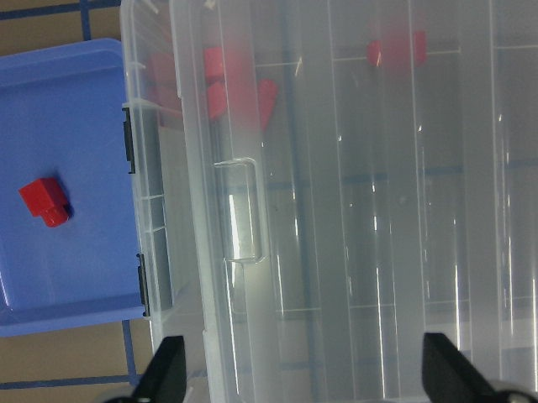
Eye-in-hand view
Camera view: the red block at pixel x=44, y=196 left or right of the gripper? left
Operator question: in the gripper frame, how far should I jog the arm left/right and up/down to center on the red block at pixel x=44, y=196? left: 28.3 cm and up: 3.1 cm
